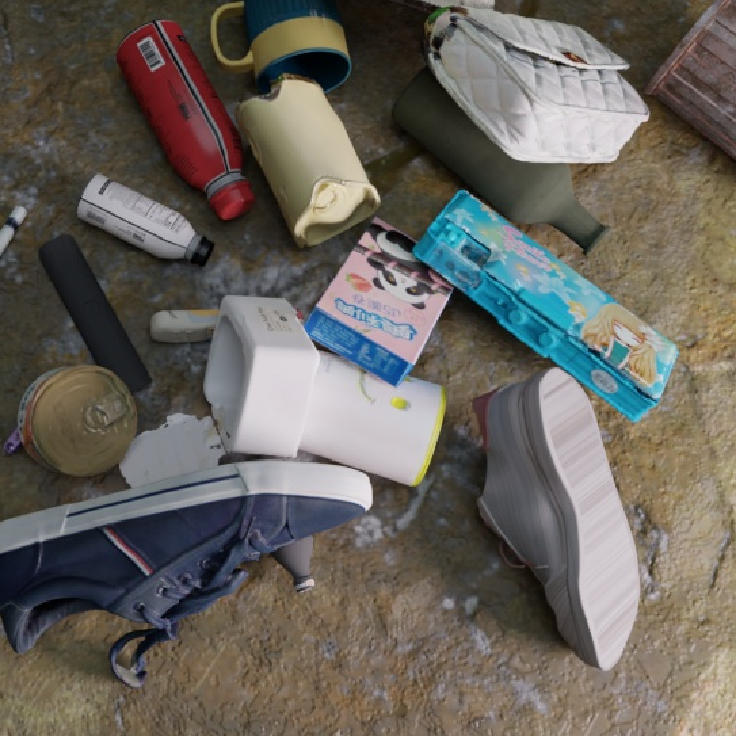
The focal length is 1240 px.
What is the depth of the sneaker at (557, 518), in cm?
97.1
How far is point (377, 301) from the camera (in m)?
0.978
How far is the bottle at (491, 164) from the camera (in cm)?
105.9
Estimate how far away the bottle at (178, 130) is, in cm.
105.2
